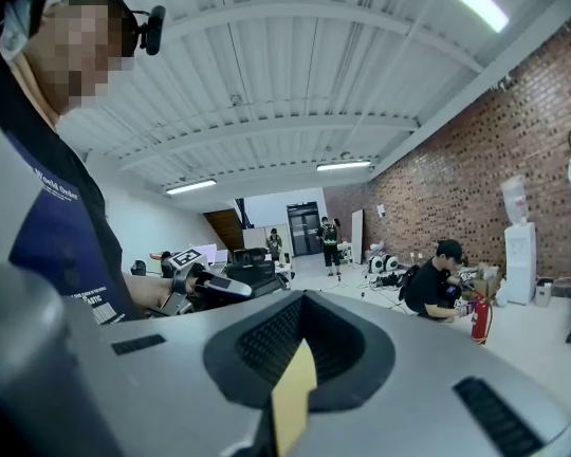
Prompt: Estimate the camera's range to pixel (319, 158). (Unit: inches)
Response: 135.6

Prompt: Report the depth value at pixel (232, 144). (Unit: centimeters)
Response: 258.0

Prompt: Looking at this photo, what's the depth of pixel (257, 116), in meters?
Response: 1.971

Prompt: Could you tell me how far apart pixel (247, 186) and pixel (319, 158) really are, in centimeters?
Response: 200.8

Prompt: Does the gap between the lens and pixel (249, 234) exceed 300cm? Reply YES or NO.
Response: YES

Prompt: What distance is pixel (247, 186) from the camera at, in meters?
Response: 4.144

